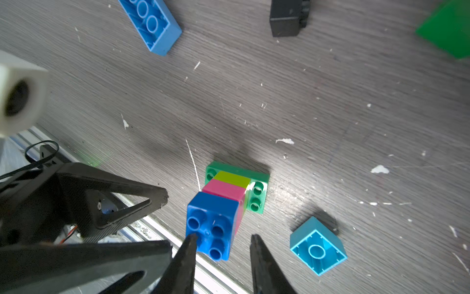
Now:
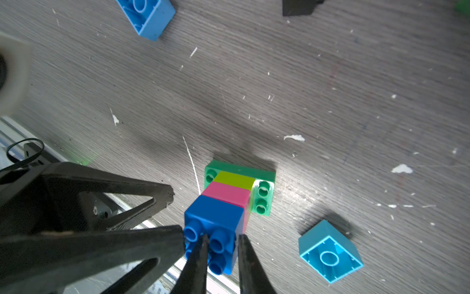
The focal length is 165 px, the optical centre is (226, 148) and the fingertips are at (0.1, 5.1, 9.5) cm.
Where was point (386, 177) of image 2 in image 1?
[366, 177]
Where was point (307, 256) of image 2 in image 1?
[296, 249]
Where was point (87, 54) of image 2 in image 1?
[103, 66]
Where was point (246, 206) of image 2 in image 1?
[242, 202]
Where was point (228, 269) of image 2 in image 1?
[226, 255]
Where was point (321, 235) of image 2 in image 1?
[309, 229]
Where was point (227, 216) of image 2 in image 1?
[225, 208]
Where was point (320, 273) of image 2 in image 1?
[309, 266]
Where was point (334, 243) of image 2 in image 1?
[320, 237]
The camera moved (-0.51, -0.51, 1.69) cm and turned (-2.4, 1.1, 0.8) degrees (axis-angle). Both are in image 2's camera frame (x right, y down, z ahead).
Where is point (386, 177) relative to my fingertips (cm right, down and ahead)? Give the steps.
Match in image 1: (366, 177)
Lens distortion: small
Without the rotation = (366, 177) rotated by (2.4, -1.1, -0.8) degrees = (360, 168)
Shift in x = 360 - 386 = -26 px
Pixels from centre = 360 - 226 = 134 px
Depth = (focal length * move right - pixels from centre * move ahead) / shift = (165 * (-0.51) - 134 * 1.69) / (-26) = (-84.15 - 226.46) / (-26) = -310.61 / (-26) = 11.9 cm
Right of the camera = (x - centre x) * depth / focal length = (386 - 226) * 11.9 / 165 = 11.5 cm
Down from the camera = (y - centre y) * depth / focal length = (177 - 148) * 11.9 / 165 = 2.1 cm
From the fingertips = (right, down, depth) - fingertips = (11.5, 2.1, 11.9) - (0.1, 5.1, 9.5) = (11.4, -3.0, 2.4) cm
Would closing now pinch that exact spot? no
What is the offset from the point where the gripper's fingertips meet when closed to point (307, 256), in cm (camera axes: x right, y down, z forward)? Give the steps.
Match in image 1: (296, 249)
Lens distortion: small
Without the rotation = (296, 249) rotated by (2.4, -1.1, -0.8) degrees = (292, 238)
Shift in y = 238 - 256 = -18 px
Pixels from centre = 238 - 148 = 90 px
Depth = (focal length * move down - pixels from centre * move ahead) / shift = (165 * (-0.51) - 90 * 1.69) / (-18) = (-84.15 - 152.1) / (-18) = -236.25 / (-18) = 13.1 cm
Right of the camera ≈ 6.4 cm
Down from the camera ≈ 8.0 cm
From the fingertips = (right, down, depth) - fingertips = (6.4, 8.0, 13.1) - (0.1, 5.1, 9.5) = (6.3, 2.9, 3.6) cm
Would closing now pinch that exact spot? no
